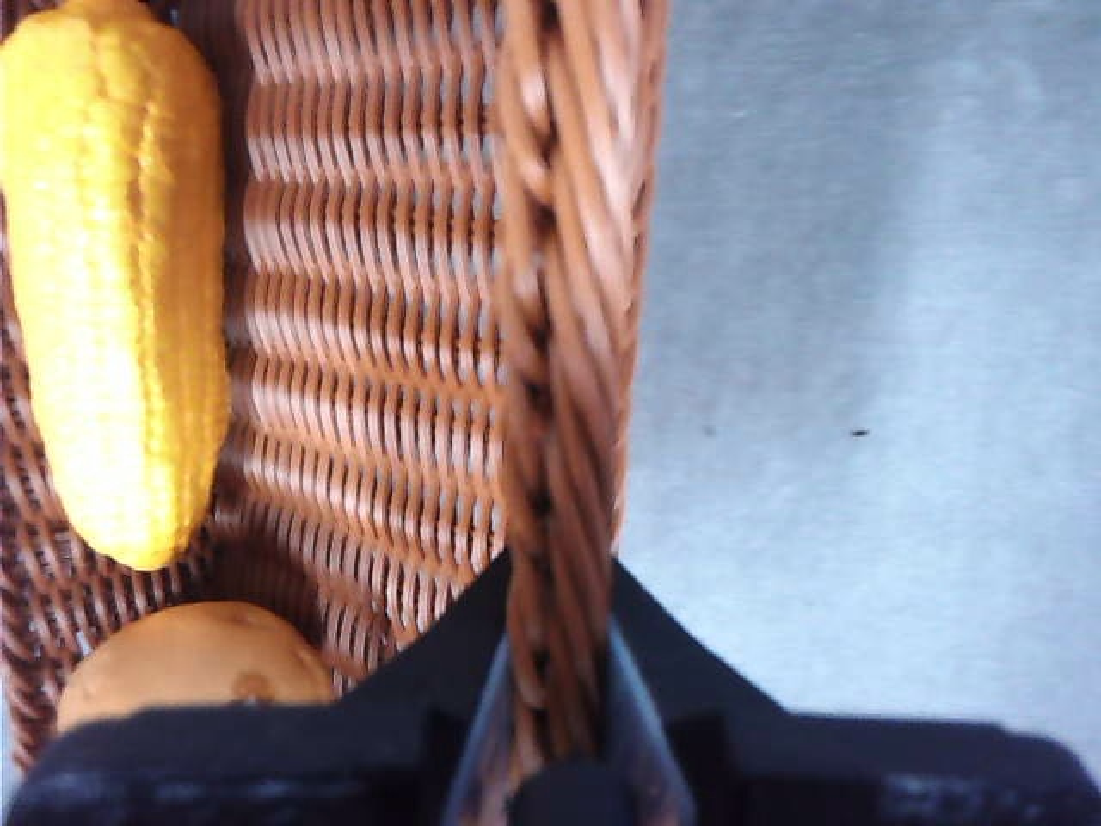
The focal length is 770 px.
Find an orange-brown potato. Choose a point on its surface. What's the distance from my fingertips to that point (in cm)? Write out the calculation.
Where the fingertips would meet: at (570, 596), depth ≈ 12.3 cm
Orange-brown potato: at (191, 661), depth ≈ 19.1 cm
Ahead = object depth − fingertip depth = 19.1 − 12.3 = 6.8 cm
Right of the fingertips ≈ -9.2 cm
Down from the fingertips ≈ 3.2 cm
Distance = √(ahead² + right² + down²) = √(6.8² + (-9.2)² + 3.2²) = 11.9 cm
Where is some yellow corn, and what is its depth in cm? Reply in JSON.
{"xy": [121, 277], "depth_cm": 18.2}
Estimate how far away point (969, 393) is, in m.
0.279
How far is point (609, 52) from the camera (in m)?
0.084
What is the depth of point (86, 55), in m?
0.174
